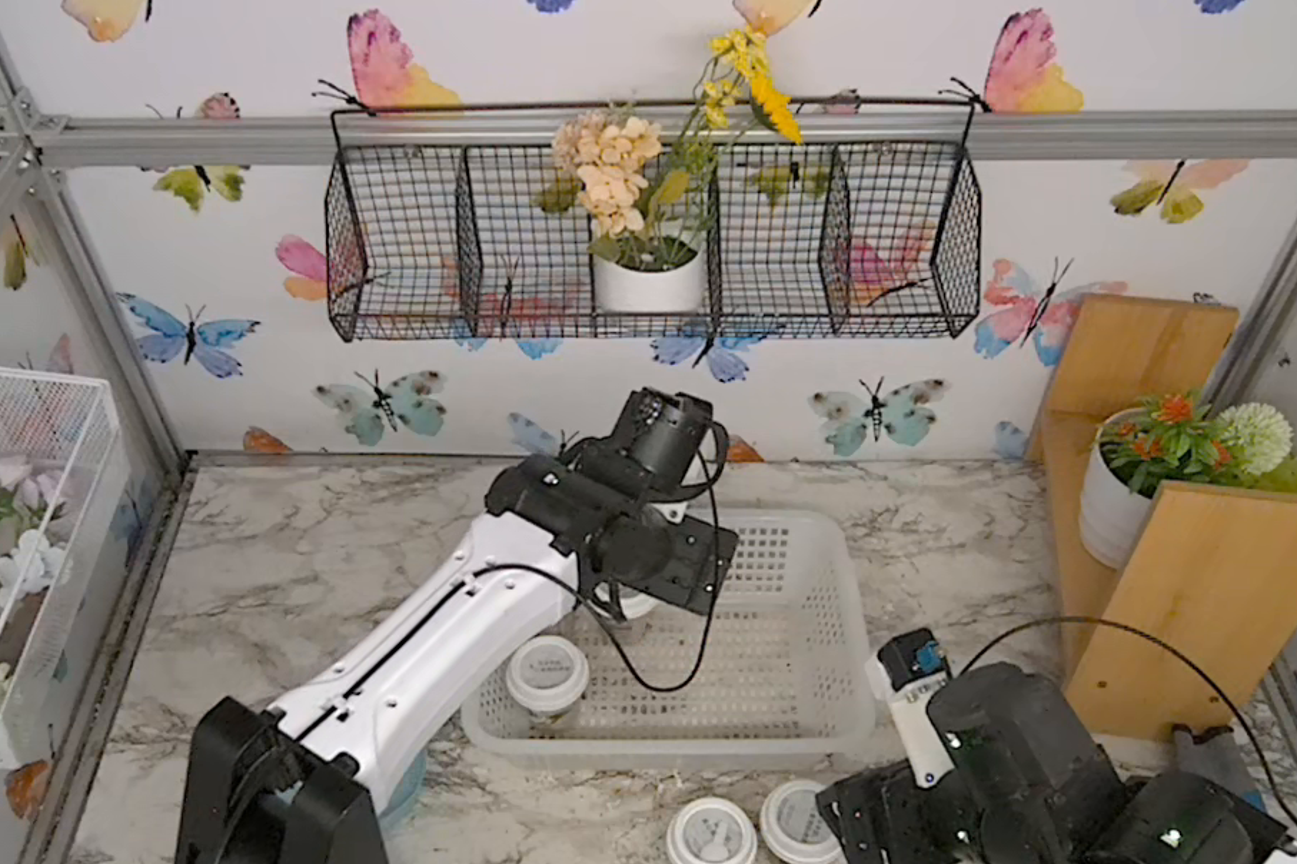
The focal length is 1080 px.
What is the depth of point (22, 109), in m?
0.927
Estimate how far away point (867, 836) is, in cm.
68.2
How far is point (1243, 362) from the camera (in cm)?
113.9
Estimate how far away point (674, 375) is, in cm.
117.8
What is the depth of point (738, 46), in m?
0.825
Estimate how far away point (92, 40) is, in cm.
91.0
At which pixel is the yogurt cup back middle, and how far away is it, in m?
(708, 840), 0.871 m
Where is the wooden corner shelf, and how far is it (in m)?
(1211, 595), 0.858 m
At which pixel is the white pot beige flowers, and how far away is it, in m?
(641, 186), 0.841 m
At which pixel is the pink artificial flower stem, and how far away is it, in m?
(2, 518), 0.766 m
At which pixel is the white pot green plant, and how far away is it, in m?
(1134, 449), 0.943 m
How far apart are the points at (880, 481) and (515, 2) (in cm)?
62.6
